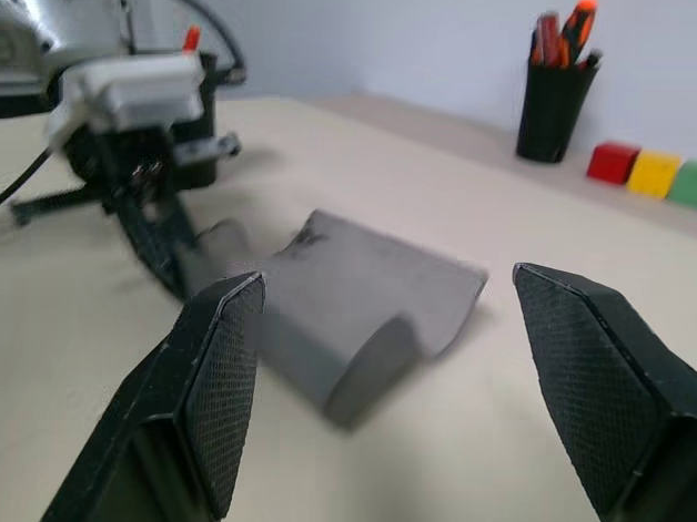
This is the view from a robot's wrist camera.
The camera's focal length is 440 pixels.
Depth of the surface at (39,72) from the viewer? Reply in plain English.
The surface at (39,72) sits about 24.0 cm away.
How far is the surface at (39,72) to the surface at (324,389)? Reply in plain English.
It's about 23.2 cm.
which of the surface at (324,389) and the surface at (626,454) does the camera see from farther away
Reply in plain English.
The surface at (324,389), by depth.
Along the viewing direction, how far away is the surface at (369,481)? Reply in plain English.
Somewhere near 17.6 cm.
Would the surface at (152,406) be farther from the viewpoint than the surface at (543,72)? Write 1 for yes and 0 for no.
0
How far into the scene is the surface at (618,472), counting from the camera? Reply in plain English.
I'd say 6.5 cm.
